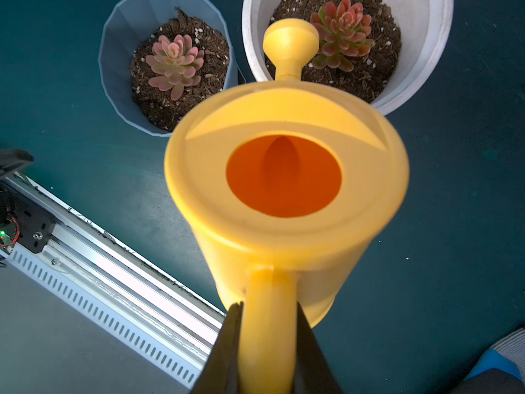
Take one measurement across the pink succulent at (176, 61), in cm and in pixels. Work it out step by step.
Real size ~ 6.2 cm
Opposite edges: (159, 88), (191, 40)
Size in pixels = sqrt((191 - 159)**2 + (88 - 40)**2) = 58 px
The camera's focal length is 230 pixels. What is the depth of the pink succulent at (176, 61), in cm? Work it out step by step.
Distance from the camera = focal length * real size / size in pixels = 230 * 6.2 / 58 = 24.6 cm
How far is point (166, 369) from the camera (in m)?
0.393
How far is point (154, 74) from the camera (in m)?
0.257
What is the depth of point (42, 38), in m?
0.370
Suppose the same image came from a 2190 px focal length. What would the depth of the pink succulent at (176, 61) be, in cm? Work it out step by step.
Distance from the camera = focal length * real size / size in pixels = 2190 * 6.2 / 58 = 234.1 cm
